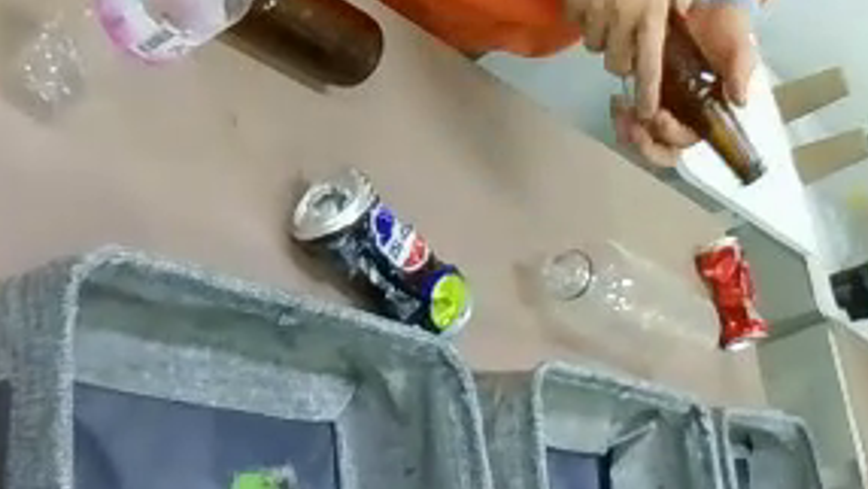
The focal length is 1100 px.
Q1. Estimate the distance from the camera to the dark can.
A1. About 65.0 centimetres from the camera.

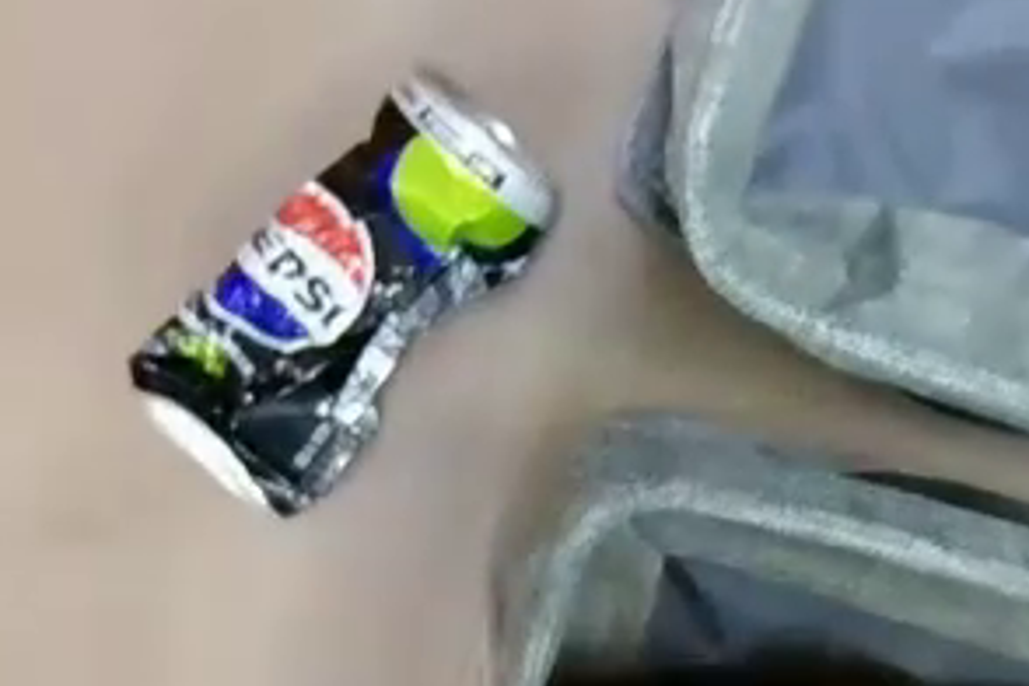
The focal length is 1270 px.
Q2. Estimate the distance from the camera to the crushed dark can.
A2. About 33.7 centimetres from the camera.

